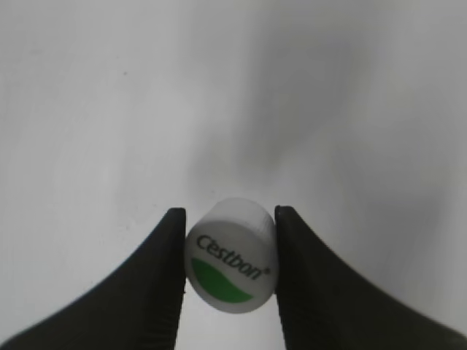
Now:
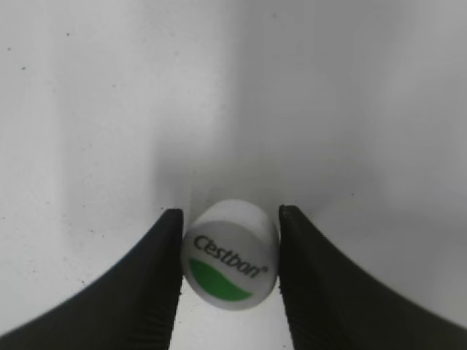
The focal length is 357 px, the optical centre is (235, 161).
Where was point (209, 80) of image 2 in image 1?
[254, 96]
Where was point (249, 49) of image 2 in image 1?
[284, 77]
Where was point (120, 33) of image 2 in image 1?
[195, 59]
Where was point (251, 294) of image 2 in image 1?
moved
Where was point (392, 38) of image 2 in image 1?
[384, 77]
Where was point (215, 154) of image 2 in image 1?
[253, 150]
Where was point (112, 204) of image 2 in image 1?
[171, 183]
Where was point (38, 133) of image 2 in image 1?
[124, 125]
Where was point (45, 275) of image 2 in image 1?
[111, 236]
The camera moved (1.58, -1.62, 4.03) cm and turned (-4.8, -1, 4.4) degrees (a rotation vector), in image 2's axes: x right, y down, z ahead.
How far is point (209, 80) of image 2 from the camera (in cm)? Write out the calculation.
Match in image 1: (254, 96)
Lens distortion: small
With the camera's turn undone = (254, 96) rotated by (4.8, 1, -4.4) degrees = (254, 63)
Shift in x = 254 − 209 = 45 px
Pixels from centre = 254 − 235 = 19 px
Depth = (focal length × move right − pixels from centre × move ahead) / shift = (357 × 1.58 − 19 × 4.03) / 45 = (564.06 − 76.57) / 45 = 487.49 / 45 = 10.8 cm
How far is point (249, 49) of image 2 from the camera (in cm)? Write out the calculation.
Match in image 1: (284, 77)
Lens distortion: small
With the camera's turn undone = (284, 77) rotated by (4.8, 1, -4.4) degrees = (284, 41)
Shift in x = 284 − 249 = 35 px
Pixels from centre = 284 − 235 = 49 px
Depth = (focal length × move right − pixels from centre × move ahead) / shift = (357 × 1.58 − 49 × 4.03) / 35 = (564.06 − 197.47) / 35 = 366.59 / 35 = 10.5 cm
